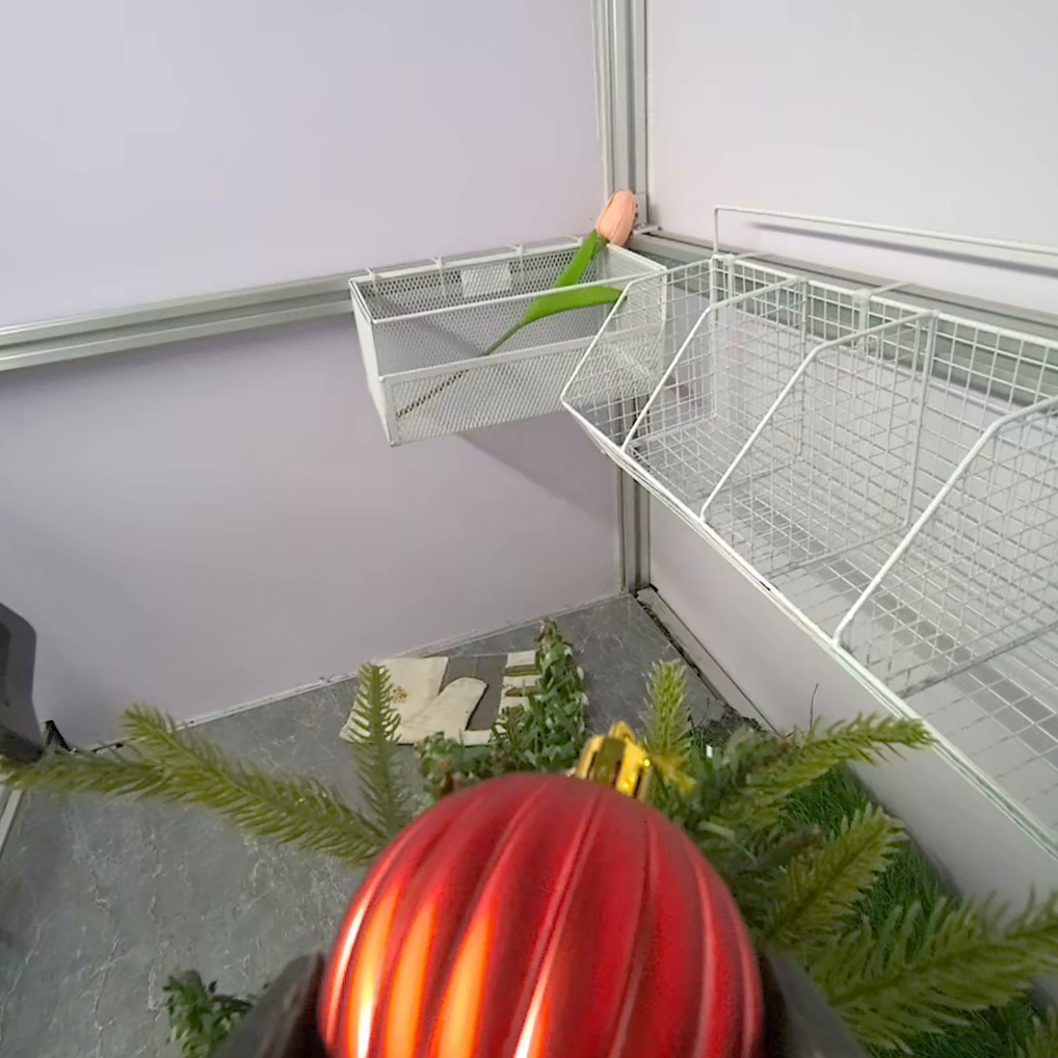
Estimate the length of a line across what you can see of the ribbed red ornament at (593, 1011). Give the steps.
Actual size: about 4.7 cm
Opposite edges: (318, 1011), (760, 1011)
Size in pixels = 760 - 318 = 442 px
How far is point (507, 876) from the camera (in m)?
0.07
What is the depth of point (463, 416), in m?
0.63
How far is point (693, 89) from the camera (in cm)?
58.5
